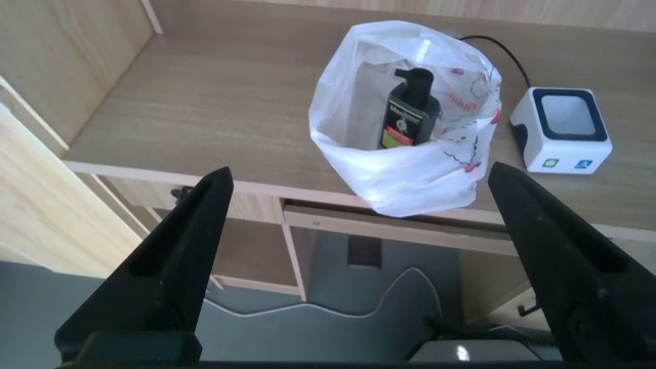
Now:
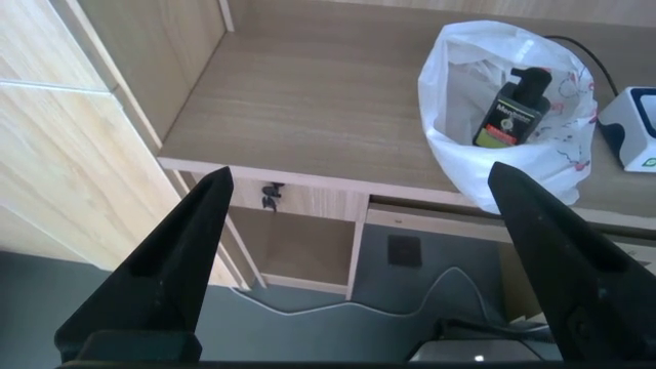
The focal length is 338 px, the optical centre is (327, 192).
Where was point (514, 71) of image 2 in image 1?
[397, 72]
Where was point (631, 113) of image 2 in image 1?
[532, 113]
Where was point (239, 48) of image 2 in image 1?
[164, 50]
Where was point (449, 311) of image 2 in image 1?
[404, 311]
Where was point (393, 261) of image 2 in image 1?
[352, 263]
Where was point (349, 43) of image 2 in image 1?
[275, 44]
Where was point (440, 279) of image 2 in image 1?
[397, 280]
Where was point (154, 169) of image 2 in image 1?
[65, 172]
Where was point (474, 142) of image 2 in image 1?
[379, 144]
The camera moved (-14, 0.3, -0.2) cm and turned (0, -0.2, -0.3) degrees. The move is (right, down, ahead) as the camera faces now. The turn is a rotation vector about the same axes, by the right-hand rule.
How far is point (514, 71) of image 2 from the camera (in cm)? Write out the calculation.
Match in image 1: (397, 72)
Lens distortion: small
Corrected for the turn = (397, 72) rotated by (0, 0.2, 0.3) degrees = (399, 72)
Parallax in x = 399 - 514 = -115 px
Pixels from centre = 399 - 327 = 72 px
Depth = (focal length × move right - pixels from centre × move ahead) / parallax = (338 × (-14) - 72 × (-0.2)) / (-115) = (-4732 - (-14.4)) / (-115) = -4717.6 / (-115) = 41.0 cm
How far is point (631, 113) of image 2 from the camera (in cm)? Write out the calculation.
Match in image 1: (532, 113)
Lens distortion: small
Corrected for the turn = (532, 113) rotated by (0, 0.2, 0.3) degrees = (534, 114)
Parallax in x = 534 - 631 = -97 px
Pixels from centre = 534 - 327 = 207 px
Depth = (focal length × move right - pixels from centre × move ahead) / parallax = (338 × (-14) - 207 × (-0.2)) / (-97) = (-4732 - (-41.4)) / (-97) = -4690.6 / (-97) = 48.4 cm
